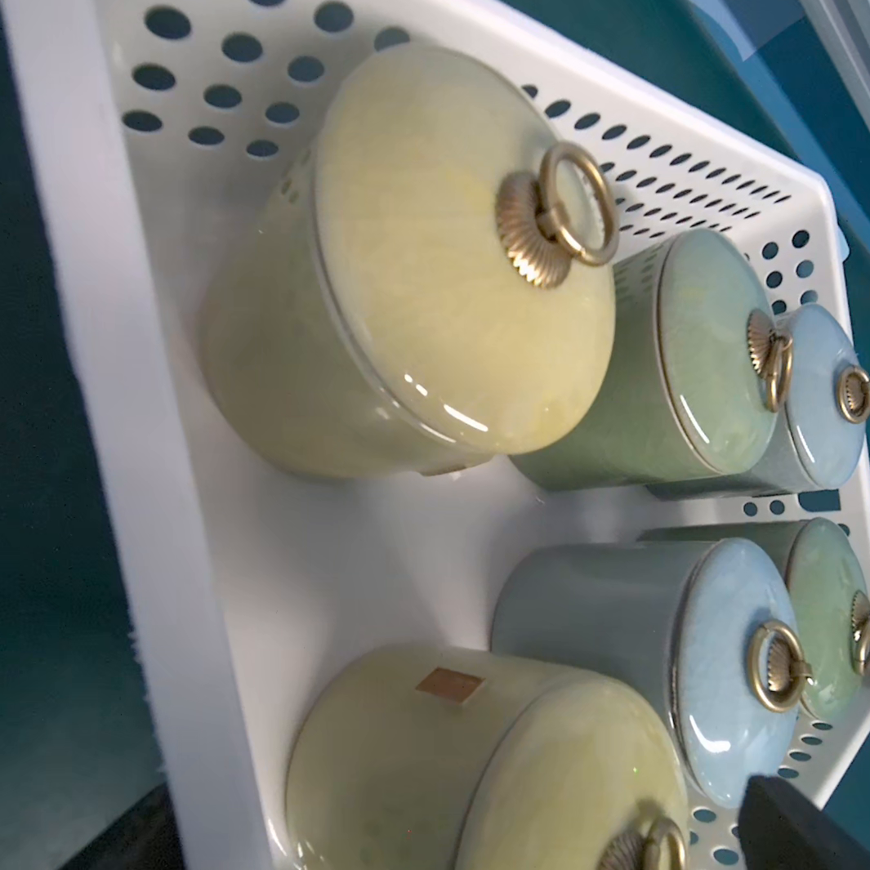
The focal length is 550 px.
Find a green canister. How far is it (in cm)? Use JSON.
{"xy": [683, 412], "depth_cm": 16.5}
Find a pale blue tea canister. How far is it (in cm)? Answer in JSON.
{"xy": [672, 617], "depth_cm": 16.0}
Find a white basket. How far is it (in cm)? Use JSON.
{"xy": [280, 573], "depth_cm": 16.2}
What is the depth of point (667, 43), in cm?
34.4
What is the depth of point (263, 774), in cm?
15.4
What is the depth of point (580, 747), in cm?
12.5
